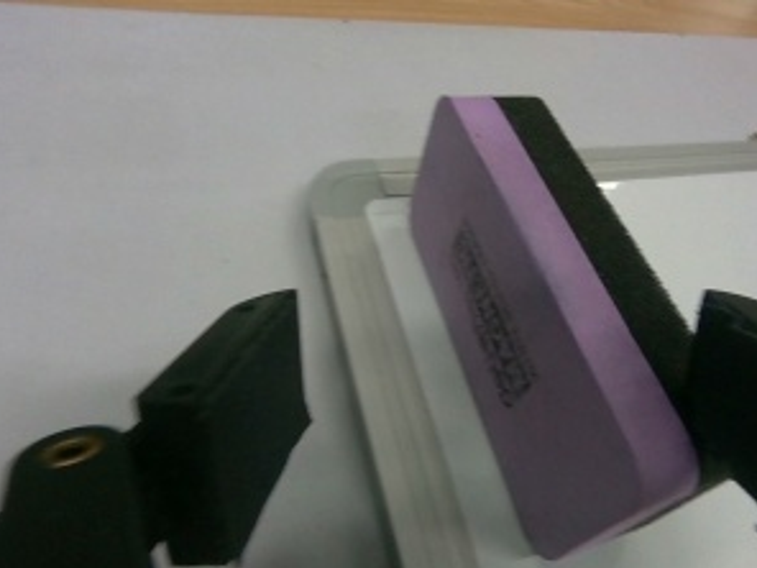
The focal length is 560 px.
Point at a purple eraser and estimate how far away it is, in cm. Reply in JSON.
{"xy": [586, 431], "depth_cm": 10.4}
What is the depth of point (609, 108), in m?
0.259
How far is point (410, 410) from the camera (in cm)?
14.1
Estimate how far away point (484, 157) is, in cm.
12.8
